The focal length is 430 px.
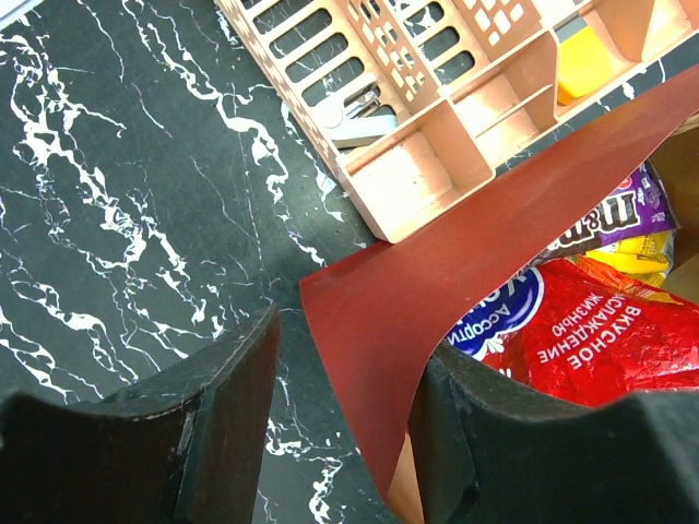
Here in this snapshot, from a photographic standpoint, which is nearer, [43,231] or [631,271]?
[631,271]

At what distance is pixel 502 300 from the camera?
282 mm

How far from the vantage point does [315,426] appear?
38.7 cm

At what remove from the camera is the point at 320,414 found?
38.6cm

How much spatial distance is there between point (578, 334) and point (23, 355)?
0.438 meters

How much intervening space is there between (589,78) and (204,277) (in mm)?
342

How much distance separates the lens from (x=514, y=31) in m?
0.303

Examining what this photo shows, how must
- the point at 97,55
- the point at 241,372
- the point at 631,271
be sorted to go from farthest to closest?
the point at 97,55, the point at 631,271, the point at 241,372

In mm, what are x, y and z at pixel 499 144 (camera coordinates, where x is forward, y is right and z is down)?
(358, 133, -101)

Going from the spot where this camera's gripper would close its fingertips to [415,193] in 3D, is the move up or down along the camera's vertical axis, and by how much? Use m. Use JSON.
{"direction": "up", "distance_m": 0.080}

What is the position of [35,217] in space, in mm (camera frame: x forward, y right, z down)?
(363, -262, -40)

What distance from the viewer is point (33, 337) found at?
37.2 centimetres

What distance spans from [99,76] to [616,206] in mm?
408

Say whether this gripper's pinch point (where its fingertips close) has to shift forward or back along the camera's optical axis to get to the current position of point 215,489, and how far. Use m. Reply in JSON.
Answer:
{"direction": "back", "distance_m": 0.071}

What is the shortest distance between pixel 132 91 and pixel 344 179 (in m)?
0.201

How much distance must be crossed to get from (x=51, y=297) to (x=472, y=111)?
39.4 cm

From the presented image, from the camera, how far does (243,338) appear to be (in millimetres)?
110

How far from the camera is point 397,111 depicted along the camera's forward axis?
0.357 meters

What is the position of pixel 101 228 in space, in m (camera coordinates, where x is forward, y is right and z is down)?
(0.365, -0.206, -0.031)

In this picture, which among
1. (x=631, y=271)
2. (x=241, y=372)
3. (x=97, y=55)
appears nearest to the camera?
(x=241, y=372)

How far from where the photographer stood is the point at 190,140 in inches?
14.19

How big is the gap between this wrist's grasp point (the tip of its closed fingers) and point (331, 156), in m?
0.183

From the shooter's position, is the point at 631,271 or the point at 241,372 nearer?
the point at 241,372

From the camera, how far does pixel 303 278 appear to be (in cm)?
37.2

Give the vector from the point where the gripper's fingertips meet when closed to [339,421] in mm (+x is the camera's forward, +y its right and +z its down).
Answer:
(238, 0, 123)

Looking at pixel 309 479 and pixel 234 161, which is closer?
pixel 234 161

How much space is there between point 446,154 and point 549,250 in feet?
0.373
